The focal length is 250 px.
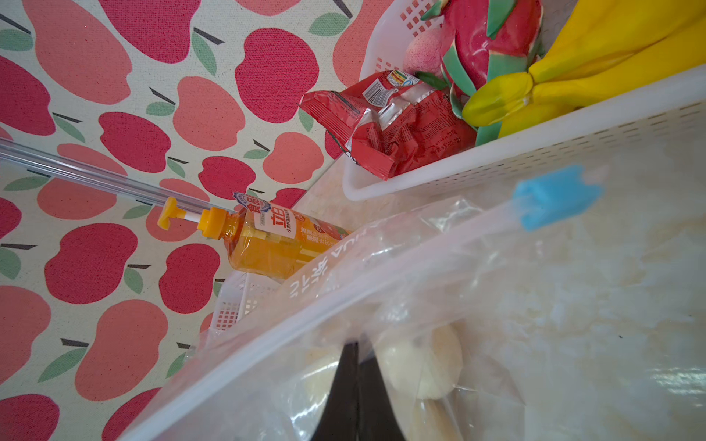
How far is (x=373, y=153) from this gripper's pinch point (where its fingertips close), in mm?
163

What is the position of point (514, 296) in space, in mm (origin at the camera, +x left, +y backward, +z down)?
(-139, -216, 68)

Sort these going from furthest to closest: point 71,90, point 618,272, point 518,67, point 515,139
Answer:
point 71,90 > point 518,67 > point 618,272 > point 515,139

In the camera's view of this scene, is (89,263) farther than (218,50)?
Yes

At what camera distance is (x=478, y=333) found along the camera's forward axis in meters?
0.229

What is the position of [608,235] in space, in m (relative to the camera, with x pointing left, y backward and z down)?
(-0.185, -0.180, 0.016)

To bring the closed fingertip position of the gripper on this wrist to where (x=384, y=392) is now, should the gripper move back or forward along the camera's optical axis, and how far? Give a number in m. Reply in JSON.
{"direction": "back", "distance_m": 0.025}

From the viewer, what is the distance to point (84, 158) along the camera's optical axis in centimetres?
63.0

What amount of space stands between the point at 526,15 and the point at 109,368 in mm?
878

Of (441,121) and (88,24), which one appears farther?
(88,24)

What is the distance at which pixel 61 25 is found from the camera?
400 mm

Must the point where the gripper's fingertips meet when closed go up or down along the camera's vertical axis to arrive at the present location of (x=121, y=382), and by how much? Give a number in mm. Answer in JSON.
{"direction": "down", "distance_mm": 290}

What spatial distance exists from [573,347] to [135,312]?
80.5 centimetres

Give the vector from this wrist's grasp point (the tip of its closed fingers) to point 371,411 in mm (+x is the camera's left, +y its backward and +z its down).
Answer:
(-4, 31, -3)

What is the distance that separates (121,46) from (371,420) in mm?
637

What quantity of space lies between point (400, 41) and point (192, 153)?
1.829 feet

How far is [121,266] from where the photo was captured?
1.985 feet

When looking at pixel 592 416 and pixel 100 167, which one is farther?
pixel 100 167

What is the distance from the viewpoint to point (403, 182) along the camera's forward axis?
21.6 cm

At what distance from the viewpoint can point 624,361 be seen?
157 mm

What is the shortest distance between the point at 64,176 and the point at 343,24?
73.9 cm

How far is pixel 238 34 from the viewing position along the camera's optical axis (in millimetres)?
421

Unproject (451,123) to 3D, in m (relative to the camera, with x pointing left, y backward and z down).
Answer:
(-0.102, -0.263, -0.088)

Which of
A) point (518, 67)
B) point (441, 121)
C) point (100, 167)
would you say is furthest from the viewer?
point (100, 167)

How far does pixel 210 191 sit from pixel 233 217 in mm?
526

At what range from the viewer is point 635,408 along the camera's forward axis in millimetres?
148

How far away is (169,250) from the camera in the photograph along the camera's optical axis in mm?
682
